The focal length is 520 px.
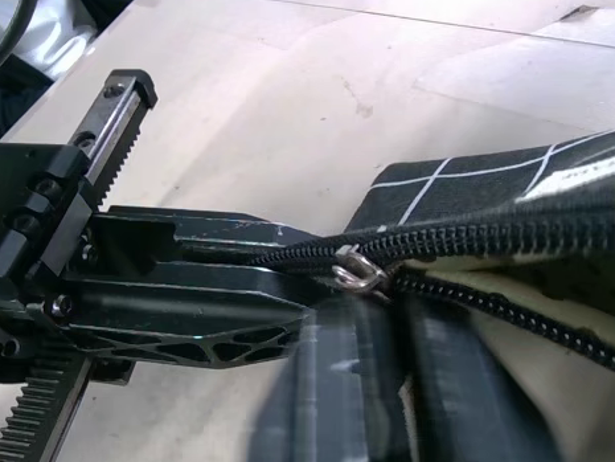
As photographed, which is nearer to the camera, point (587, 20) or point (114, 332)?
point (114, 332)

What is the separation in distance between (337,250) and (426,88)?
0.16 metres

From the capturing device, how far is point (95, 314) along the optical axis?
116 mm

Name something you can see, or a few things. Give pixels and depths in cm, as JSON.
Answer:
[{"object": "zipper slider", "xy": [360, 273], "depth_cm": 8.4}]

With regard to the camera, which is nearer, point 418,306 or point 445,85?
point 418,306

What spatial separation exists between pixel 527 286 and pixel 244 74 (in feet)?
0.86

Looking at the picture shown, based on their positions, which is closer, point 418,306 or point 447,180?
point 418,306

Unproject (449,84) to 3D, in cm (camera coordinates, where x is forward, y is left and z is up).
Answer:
(22.0, -6.0, 6.2)

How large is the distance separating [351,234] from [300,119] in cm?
17.1

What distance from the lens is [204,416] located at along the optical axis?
6.94 inches

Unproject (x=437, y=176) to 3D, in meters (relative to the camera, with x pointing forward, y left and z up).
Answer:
(0.116, -0.029, 0.012)

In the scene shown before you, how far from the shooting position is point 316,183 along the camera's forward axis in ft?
0.72

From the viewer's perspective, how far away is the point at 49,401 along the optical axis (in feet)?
0.41

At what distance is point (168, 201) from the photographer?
0.27m

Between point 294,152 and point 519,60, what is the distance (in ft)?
0.34

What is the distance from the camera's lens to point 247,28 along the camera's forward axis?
0.35 m

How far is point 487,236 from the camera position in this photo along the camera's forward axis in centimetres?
6.8

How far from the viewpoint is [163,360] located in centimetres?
12.5
